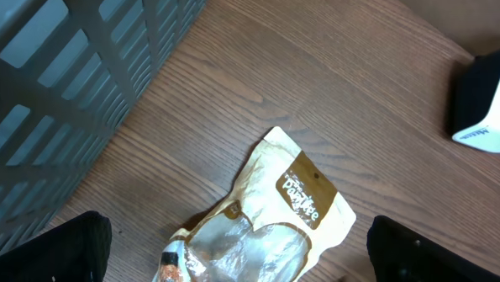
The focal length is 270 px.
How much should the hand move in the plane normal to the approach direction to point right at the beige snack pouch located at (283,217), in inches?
It's 2.0 in right and 5.5 in down in the gripper's frame.

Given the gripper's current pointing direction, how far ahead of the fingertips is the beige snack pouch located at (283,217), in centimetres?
The beige snack pouch located at (283,217): 15.2 cm.

